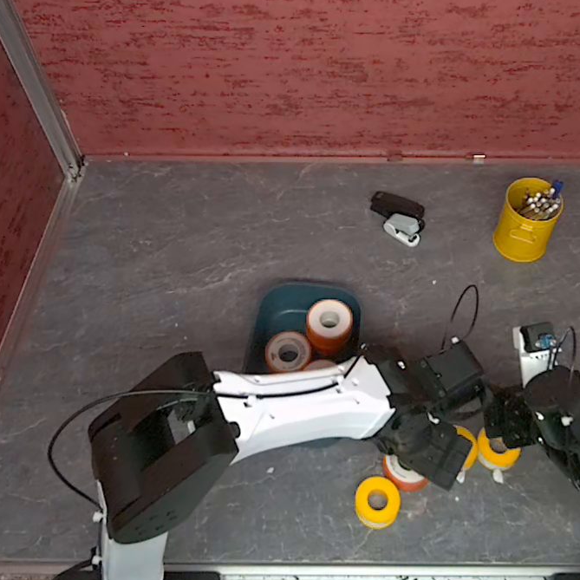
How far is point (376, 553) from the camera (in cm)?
79.8
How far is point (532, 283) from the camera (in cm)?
105.9
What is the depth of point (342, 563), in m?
0.791
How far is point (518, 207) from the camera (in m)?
1.008
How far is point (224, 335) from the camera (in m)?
0.995
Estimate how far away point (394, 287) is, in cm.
105.4
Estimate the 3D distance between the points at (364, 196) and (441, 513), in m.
0.565
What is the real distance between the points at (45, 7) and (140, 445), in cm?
80.5
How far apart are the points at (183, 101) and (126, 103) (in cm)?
10.7
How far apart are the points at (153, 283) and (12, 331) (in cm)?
24.5
